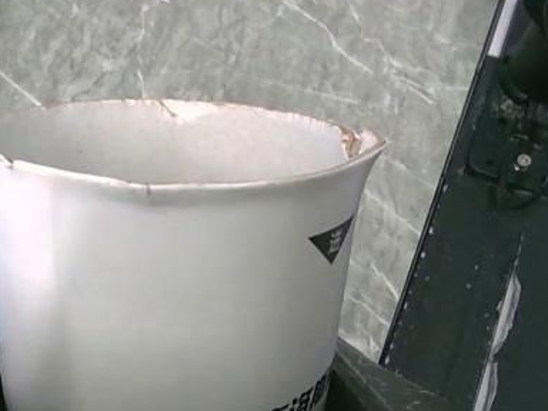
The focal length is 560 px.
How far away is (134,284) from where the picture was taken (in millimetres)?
70

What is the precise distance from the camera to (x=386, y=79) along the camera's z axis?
491 millimetres

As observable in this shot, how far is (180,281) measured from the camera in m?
0.07

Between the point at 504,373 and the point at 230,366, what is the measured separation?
0.35 meters

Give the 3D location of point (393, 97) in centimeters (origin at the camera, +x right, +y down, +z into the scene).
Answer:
(9.5, -8.6, 48.2)

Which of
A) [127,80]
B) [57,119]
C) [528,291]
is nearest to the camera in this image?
[57,119]

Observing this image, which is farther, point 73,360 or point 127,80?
point 127,80

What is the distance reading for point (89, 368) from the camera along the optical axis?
2.92 inches

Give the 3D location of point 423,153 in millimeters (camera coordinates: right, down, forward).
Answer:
(114, -39, 458)

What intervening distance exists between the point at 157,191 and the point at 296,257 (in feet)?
0.07

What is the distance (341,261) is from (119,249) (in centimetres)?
3.7

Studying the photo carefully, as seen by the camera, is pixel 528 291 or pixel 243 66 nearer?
pixel 528 291

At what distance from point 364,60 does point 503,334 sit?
24.8 cm

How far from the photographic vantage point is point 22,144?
9.9 cm

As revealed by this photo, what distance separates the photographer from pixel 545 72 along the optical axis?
43.7 centimetres

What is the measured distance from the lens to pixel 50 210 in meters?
0.07

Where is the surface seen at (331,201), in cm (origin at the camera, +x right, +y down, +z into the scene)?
(0.8, 0.0, 8.0)

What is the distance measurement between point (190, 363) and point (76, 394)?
0.02m

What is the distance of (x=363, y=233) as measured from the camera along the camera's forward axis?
0.42 m

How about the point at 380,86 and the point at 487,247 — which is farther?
the point at 380,86

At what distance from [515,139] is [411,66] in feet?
0.34

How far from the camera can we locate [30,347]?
0.254 feet

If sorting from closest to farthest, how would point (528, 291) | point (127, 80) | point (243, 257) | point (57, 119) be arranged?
point (243, 257) < point (57, 119) < point (528, 291) < point (127, 80)
